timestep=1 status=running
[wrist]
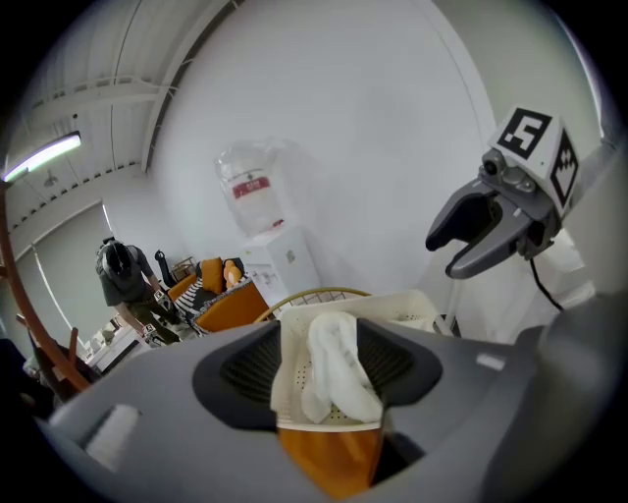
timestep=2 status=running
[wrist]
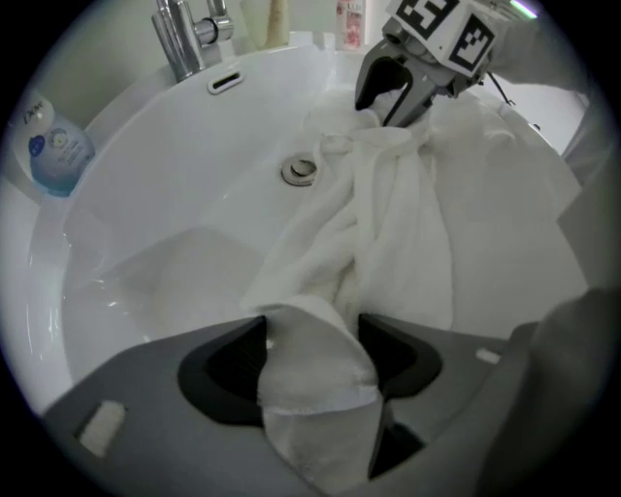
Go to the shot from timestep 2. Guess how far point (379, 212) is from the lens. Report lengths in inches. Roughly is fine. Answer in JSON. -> {"result_in": 4}
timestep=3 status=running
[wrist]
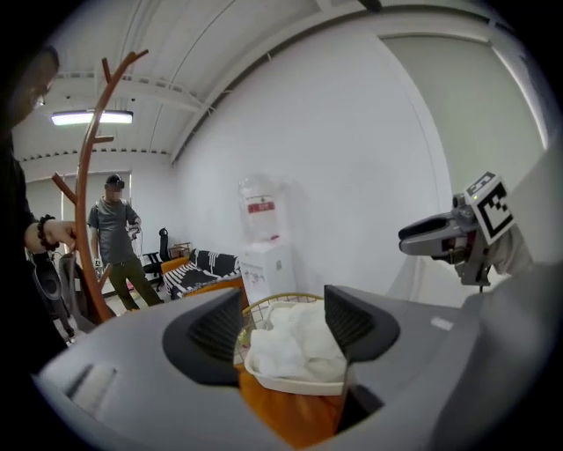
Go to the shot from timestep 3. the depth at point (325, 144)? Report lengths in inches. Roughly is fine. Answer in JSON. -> {"result_in": 29}
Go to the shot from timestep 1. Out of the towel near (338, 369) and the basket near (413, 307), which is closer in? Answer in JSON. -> {"result": "towel"}
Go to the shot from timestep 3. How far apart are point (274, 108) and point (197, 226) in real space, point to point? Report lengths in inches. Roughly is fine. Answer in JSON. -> {"result_in": 81}
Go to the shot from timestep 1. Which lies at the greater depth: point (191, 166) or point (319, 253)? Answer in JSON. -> {"result": "point (191, 166)"}
